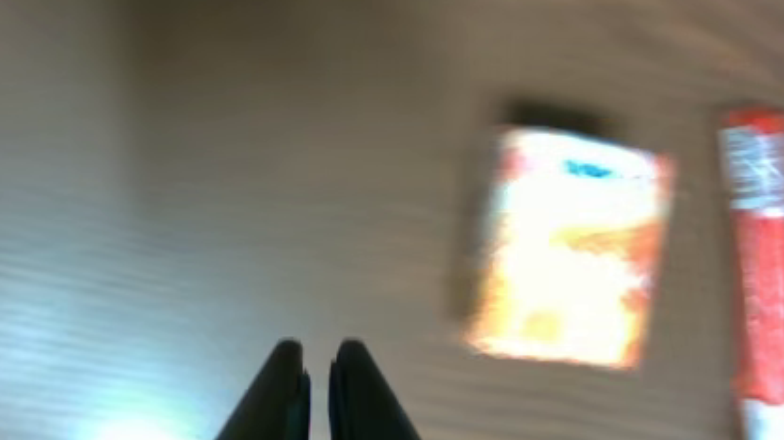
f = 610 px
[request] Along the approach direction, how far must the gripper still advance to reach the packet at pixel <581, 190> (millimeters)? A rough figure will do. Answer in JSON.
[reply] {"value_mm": 108}
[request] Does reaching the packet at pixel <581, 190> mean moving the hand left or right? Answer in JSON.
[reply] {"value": "right"}
